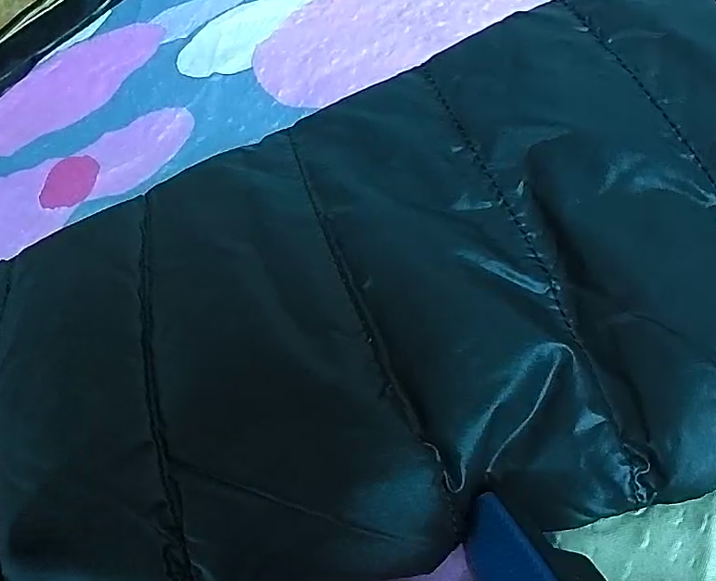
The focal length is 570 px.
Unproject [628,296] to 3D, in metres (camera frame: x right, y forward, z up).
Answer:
(0.059, 0.114, 0.000)

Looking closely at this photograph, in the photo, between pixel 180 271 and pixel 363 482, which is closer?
pixel 363 482

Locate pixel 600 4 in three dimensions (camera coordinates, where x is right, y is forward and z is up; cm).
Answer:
(7.9, 15.0, 8.7)

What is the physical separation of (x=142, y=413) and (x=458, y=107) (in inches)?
4.53

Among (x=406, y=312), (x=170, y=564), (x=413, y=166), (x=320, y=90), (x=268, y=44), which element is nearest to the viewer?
(x=170, y=564)

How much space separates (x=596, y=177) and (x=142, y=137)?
0.195 m

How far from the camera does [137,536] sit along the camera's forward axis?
9.7 cm

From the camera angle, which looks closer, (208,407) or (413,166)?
(208,407)

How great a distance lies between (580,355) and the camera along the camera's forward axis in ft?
0.370

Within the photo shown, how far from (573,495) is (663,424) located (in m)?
0.023

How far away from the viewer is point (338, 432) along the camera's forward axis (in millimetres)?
107

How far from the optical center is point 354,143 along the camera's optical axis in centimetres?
15.7

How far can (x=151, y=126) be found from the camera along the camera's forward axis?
24.6cm

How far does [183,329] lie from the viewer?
0.410ft

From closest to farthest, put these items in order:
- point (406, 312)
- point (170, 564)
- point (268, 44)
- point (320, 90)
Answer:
point (170, 564)
point (406, 312)
point (320, 90)
point (268, 44)

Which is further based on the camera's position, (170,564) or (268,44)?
(268,44)

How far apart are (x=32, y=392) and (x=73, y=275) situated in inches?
1.47

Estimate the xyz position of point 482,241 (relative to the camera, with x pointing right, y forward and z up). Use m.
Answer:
(0.029, 0.131, 0.012)

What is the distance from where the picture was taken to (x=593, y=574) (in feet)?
0.261

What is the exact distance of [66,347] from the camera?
0.126 meters

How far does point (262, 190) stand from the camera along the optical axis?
5.94 inches

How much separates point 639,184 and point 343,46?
0.168m

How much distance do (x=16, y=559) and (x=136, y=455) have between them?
0.036 m
